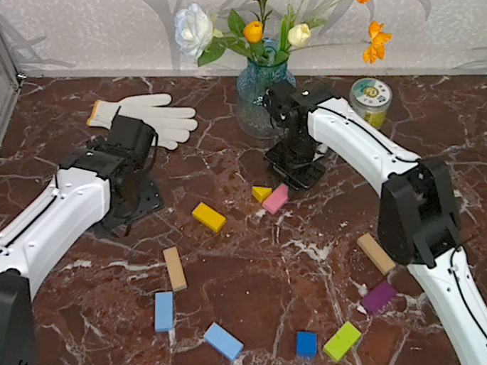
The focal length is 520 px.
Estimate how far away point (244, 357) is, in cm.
83.3
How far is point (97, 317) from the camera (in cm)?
87.7
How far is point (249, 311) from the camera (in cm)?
88.6
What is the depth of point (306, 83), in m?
1.232
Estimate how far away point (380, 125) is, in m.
1.120
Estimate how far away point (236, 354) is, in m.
0.830
